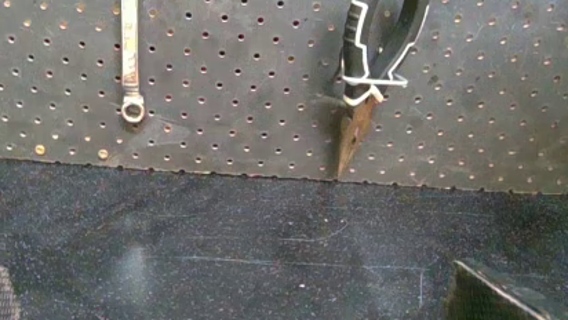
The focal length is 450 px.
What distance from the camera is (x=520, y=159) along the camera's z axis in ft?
1.33

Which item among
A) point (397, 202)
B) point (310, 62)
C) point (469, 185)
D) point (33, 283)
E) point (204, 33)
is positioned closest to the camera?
point (33, 283)

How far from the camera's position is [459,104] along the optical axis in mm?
371

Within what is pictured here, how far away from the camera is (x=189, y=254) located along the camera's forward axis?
0.984ft

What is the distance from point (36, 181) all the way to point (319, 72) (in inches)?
9.33

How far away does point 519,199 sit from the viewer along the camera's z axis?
41.4cm

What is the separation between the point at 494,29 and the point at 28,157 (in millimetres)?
377

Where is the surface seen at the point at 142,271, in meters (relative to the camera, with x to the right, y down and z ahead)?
(-0.091, 0.071, 0.281)

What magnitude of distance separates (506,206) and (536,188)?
42mm

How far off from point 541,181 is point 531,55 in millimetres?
119

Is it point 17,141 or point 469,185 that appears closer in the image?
point 17,141

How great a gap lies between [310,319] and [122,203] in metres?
0.16

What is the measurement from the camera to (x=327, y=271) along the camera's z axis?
30.9 cm

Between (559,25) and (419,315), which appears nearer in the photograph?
(419,315)

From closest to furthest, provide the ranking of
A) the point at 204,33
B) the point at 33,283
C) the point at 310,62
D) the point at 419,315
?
1. the point at 33,283
2. the point at 419,315
3. the point at 204,33
4. the point at 310,62

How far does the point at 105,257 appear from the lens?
0.28 meters

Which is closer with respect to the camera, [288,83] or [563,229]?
[288,83]

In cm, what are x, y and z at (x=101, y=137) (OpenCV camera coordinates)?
(-14.8, -1.8, 34.6)

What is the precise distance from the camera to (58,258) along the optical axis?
0.28 m

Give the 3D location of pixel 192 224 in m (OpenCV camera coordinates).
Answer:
(-0.067, 0.047, 0.324)

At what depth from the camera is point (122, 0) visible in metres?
0.30

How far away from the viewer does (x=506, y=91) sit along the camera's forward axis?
1.219 ft

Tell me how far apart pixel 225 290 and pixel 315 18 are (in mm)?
196
